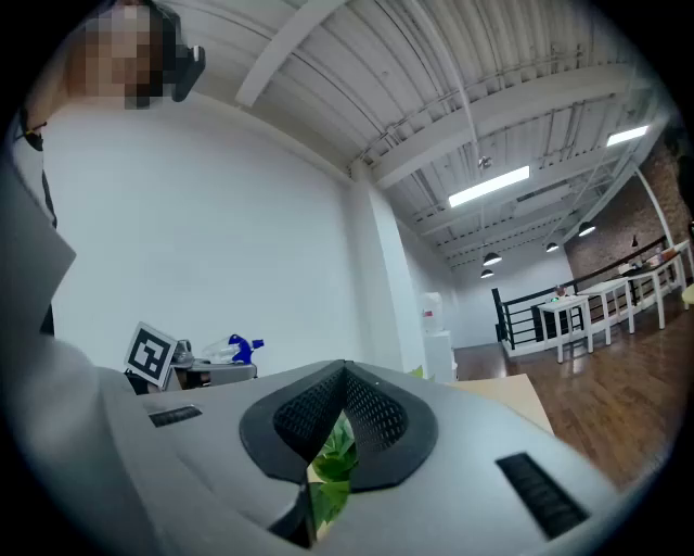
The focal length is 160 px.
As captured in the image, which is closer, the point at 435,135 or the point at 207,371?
the point at 207,371

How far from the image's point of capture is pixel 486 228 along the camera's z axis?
135.09 inches

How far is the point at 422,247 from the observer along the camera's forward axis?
3.361 m

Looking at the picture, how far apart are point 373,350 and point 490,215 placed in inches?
157.43

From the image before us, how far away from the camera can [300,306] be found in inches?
38.86

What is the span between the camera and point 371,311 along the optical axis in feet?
4.712

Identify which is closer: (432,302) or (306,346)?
(306,346)

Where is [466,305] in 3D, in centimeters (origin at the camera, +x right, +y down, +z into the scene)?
(384.2, 97.0, 459.3)

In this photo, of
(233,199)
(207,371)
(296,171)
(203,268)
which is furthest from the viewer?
(296,171)

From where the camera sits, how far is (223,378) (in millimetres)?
191

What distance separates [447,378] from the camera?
1494 millimetres

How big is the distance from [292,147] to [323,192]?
51.6 centimetres

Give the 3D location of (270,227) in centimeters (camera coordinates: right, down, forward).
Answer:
(-49.2, -30.5, 95.9)

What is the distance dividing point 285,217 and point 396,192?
204.0 centimetres

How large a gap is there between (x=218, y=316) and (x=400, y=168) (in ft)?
6.871

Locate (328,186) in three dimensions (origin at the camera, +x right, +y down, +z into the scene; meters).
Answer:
(-0.202, -0.895, 1.513)

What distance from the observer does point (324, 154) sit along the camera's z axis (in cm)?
142.1

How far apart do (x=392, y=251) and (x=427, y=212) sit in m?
2.040

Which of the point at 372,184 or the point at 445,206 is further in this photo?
the point at 445,206

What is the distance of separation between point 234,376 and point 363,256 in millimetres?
1423

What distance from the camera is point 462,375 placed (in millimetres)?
2210

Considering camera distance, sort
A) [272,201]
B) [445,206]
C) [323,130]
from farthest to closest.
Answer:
[445,206], [323,130], [272,201]

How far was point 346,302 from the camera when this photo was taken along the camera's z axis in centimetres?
129.2
